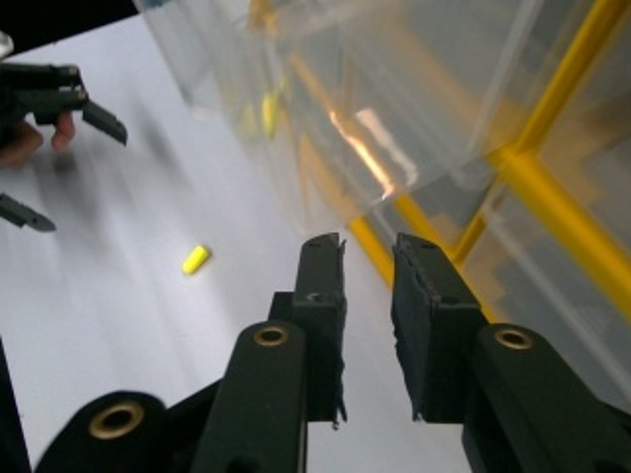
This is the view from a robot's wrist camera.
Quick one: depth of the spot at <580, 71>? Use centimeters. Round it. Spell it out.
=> twelve centimetres
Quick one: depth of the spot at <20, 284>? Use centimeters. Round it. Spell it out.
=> thirty-seven centimetres
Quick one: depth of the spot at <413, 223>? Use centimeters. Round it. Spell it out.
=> twenty-six centimetres
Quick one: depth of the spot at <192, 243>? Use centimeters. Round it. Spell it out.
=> thirty-nine centimetres
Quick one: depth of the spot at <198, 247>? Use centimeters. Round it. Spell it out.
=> thirty-seven centimetres
